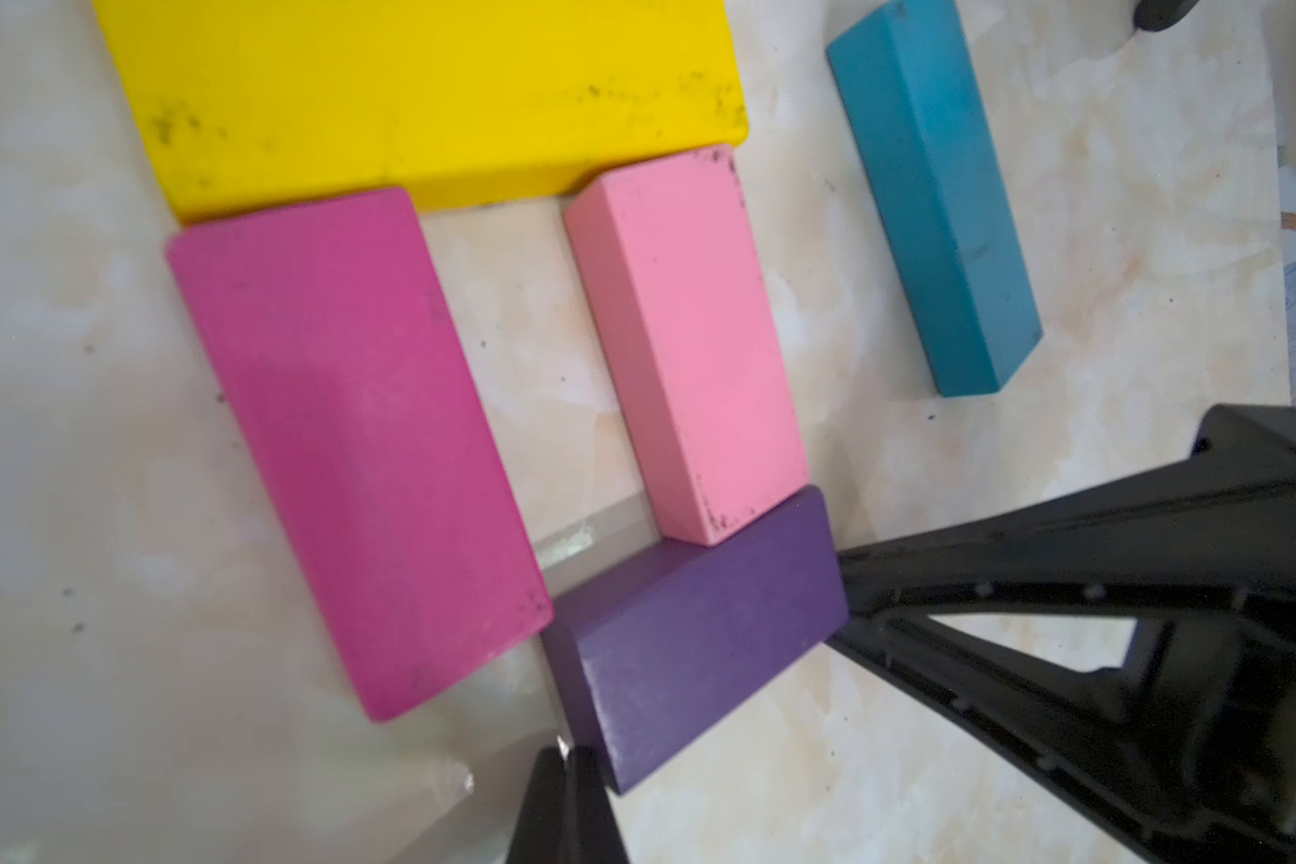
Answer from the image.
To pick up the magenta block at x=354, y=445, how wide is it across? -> 1.1 inches.
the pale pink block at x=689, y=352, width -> 1.2 inches.
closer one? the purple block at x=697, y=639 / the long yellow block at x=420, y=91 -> The long yellow block.
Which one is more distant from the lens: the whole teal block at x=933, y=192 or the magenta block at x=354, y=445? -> The whole teal block.
